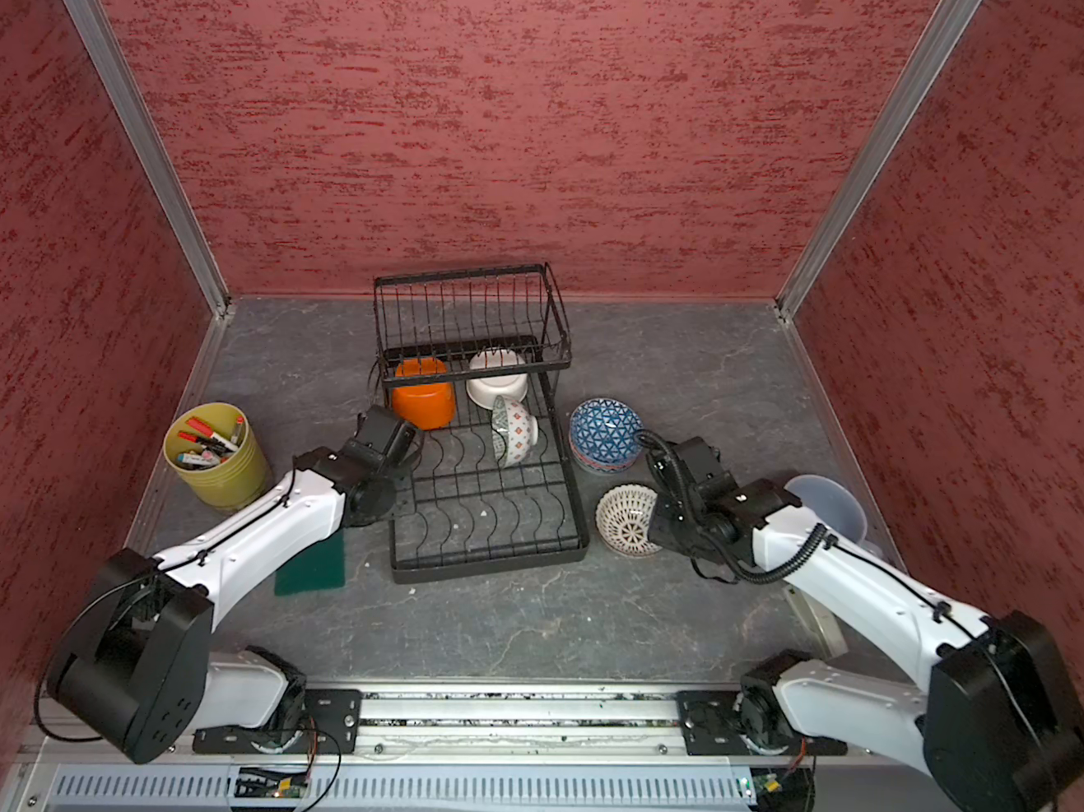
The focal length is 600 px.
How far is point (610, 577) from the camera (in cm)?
88.0
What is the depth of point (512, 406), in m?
0.929
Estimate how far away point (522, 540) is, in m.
0.910
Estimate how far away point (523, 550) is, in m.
0.896
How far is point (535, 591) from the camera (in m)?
0.863
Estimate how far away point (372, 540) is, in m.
0.908
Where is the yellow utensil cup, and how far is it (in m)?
(213, 445), 0.902 m
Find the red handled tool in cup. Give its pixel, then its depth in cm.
(211, 447), 90.6 cm
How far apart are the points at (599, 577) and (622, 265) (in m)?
0.613
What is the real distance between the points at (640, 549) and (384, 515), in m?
0.384
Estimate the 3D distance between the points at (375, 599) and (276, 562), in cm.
35.8
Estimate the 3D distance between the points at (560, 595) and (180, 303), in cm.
86.5
